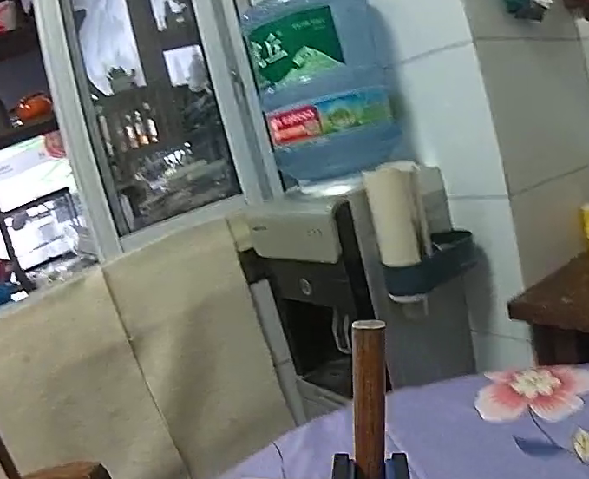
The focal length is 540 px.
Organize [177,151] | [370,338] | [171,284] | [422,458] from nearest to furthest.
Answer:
[370,338], [422,458], [171,284], [177,151]

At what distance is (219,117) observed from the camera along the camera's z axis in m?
1.26

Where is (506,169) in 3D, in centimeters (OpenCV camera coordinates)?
(38.7, -14.0, 93.6)

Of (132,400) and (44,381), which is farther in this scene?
(132,400)

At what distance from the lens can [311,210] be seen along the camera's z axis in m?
0.97

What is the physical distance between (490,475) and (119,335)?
0.83 metres

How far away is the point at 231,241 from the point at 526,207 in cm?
64.1

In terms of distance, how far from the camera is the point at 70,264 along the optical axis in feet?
3.72

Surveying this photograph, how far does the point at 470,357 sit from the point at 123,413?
779 mm

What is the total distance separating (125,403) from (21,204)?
20.48 inches

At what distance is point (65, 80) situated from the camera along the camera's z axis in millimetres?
1044

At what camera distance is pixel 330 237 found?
0.94 metres

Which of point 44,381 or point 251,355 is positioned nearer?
point 44,381

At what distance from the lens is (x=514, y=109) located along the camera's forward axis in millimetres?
951

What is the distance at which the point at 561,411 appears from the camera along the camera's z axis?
20.84 inches

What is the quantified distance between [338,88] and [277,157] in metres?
0.21

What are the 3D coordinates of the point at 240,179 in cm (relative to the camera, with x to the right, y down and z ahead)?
(-12.8, -14.4, 125.8)

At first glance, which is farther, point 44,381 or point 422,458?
point 44,381

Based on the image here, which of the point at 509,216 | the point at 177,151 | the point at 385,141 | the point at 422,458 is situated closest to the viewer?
the point at 422,458

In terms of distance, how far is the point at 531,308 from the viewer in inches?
34.84

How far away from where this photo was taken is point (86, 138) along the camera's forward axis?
1.07 m

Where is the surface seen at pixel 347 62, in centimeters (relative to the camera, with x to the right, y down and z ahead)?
(9.2, -33.9, 97.5)

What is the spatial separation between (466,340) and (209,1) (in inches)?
39.41
